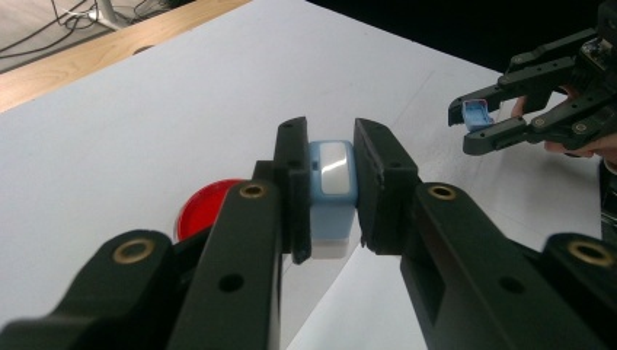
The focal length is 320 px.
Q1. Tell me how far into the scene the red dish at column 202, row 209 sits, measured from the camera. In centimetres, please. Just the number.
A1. 22.6

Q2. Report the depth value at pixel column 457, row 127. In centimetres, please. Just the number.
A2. 34.2

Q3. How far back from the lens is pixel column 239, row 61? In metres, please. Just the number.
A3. 0.377

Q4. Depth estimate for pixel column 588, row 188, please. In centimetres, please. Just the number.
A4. 30.3

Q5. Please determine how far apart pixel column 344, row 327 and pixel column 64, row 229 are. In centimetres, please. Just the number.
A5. 20.2

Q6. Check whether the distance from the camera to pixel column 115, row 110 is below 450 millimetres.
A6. yes

